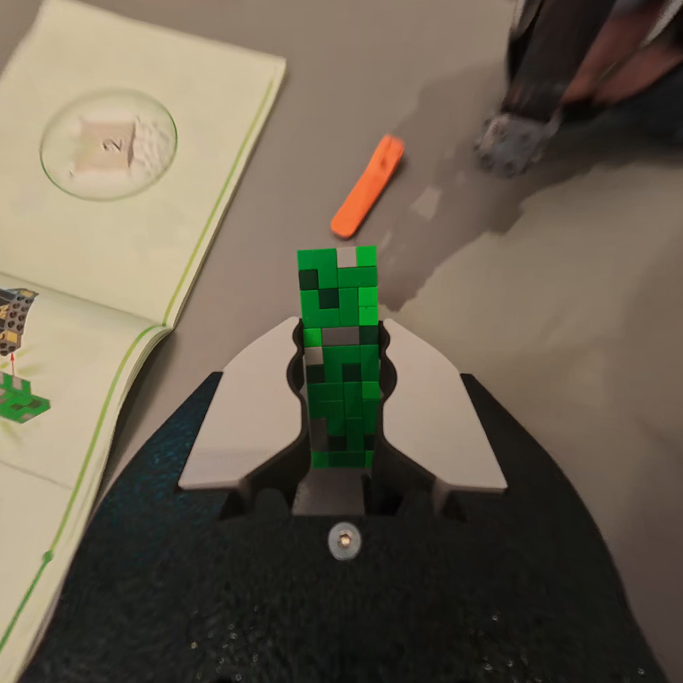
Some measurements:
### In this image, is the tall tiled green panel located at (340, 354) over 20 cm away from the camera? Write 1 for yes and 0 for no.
0

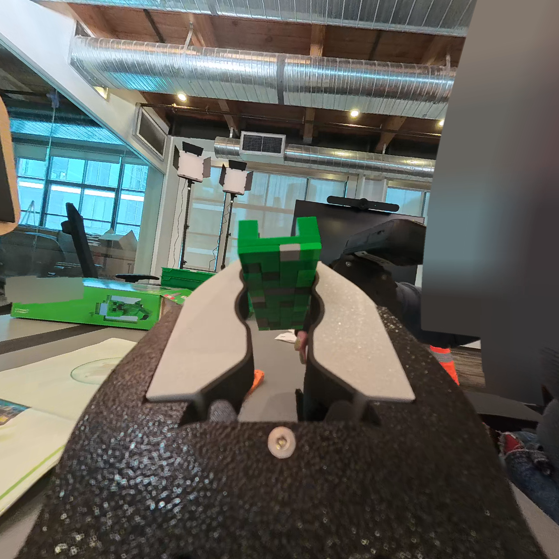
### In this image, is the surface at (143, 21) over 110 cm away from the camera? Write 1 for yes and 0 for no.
1

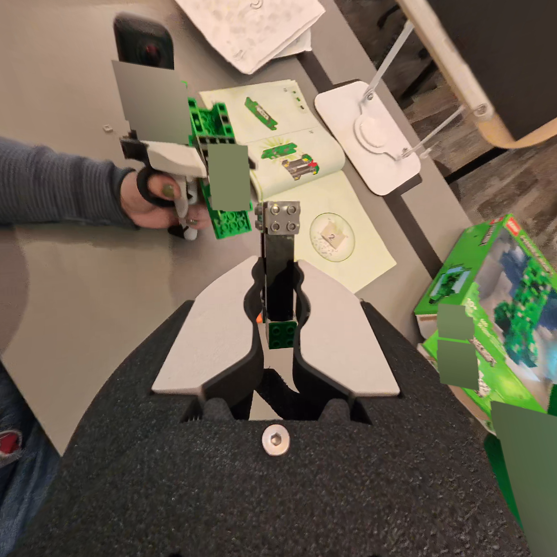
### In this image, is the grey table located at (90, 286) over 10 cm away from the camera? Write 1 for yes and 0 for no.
1

